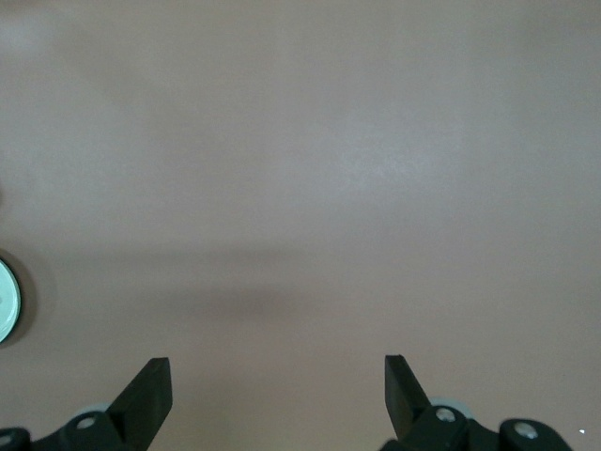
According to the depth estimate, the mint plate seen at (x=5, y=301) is 652 mm from the camera.
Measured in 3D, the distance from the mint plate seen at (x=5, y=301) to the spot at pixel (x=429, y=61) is 853 mm.
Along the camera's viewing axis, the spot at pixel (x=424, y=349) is 646 mm out.
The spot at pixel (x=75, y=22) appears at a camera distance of 613 mm.
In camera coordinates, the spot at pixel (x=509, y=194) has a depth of 612 mm.
